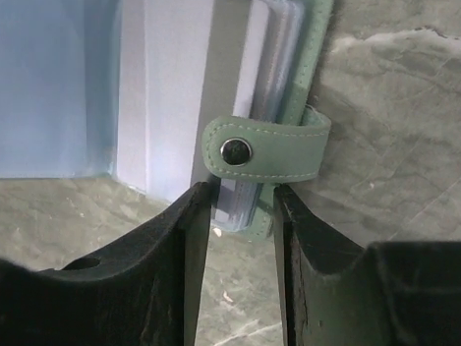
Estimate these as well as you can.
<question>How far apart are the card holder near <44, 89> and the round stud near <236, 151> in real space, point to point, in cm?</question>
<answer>7.6 cm</answer>
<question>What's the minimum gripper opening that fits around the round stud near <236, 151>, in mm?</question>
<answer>10 mm</answer>
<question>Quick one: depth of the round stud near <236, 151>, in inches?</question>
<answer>4.9 in</answer>
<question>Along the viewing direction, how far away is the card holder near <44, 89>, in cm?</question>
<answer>14.0 cm</answer>
